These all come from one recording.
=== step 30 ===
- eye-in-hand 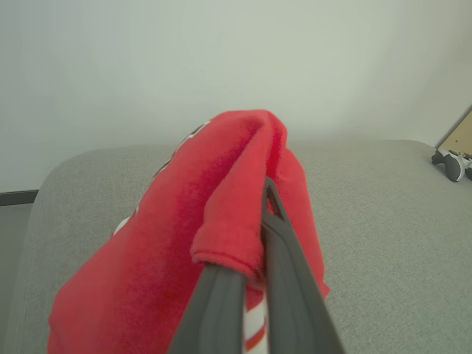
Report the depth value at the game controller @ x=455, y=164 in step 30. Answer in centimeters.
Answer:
60.3 cm
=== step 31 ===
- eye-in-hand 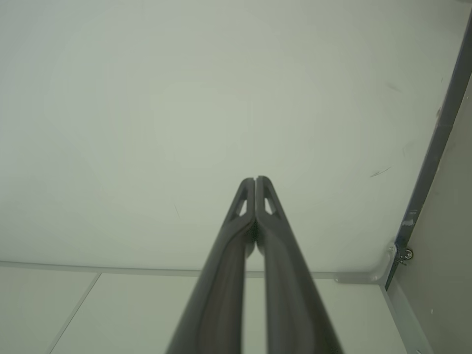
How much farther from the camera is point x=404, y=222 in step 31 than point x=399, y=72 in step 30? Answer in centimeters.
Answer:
19.2 cm
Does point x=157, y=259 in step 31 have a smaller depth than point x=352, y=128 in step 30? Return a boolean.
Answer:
false
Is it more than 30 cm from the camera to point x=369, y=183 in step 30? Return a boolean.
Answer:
true
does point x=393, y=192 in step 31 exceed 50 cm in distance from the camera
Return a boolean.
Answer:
true
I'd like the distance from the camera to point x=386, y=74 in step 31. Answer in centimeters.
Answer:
65.5 cm
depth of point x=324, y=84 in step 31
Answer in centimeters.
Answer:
67.8 cm
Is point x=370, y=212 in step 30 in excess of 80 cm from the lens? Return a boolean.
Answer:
false
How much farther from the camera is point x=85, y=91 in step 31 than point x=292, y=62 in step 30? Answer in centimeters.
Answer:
9.3 cm
